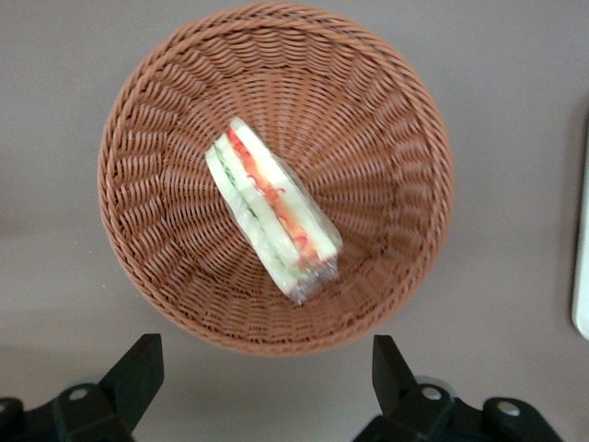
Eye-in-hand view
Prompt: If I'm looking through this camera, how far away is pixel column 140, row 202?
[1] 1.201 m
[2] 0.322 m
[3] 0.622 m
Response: [2]

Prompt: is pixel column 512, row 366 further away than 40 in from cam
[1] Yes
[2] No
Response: [2]

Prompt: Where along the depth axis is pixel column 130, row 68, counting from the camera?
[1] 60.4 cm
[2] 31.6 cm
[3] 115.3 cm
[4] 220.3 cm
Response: [2]

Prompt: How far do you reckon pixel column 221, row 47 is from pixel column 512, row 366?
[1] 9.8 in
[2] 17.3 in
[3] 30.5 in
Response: [2]

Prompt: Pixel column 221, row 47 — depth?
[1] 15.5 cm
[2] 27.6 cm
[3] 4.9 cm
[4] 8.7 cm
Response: [2]

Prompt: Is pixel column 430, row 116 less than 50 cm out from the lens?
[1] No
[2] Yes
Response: [2]

